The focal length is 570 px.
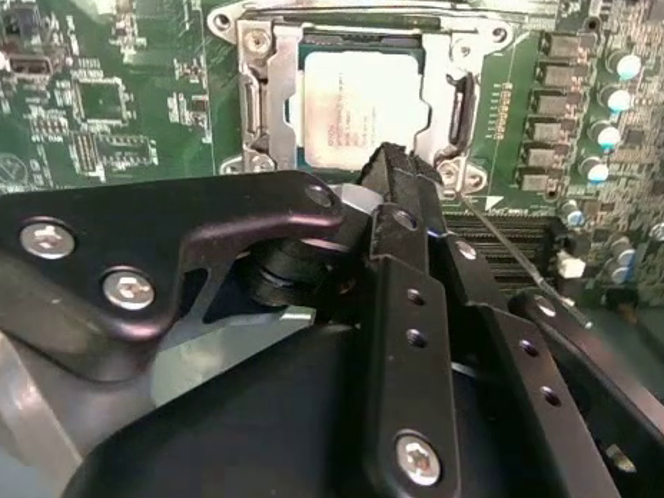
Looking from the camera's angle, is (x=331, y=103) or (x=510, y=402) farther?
(x=331, y=103)

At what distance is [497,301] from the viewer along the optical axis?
0.110m

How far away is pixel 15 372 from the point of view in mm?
69

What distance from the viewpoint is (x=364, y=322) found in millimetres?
87

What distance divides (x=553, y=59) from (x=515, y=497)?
0.531 ft

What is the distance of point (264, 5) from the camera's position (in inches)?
7.18

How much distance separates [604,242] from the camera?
234mm

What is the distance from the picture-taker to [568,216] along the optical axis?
0.714 ft

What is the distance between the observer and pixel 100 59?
0.196 metres

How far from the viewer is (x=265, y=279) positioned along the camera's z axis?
108mm

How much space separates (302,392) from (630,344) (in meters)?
0.207

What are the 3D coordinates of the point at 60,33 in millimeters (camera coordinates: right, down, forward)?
(-92, -73, 191)

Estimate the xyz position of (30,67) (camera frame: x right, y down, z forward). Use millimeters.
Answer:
(-99, -59, 186)

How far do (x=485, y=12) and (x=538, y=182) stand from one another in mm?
67

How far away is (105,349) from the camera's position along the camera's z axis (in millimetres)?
67

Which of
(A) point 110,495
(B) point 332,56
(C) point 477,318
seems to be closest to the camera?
(A) point 110,495

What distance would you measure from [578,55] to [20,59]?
0.613 ft

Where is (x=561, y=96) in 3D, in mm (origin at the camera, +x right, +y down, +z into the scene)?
(81, -53, 192)

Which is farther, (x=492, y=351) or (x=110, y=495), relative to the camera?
(x=492, y=351)

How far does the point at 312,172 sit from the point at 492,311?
12.4 centimetres

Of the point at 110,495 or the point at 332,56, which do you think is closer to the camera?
the point at 110,495

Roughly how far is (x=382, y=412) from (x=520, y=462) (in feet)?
0.075

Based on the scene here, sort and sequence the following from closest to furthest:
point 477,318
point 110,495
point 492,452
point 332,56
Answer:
point 110,495 → point 492,452 → point 477,318 → point 332,56
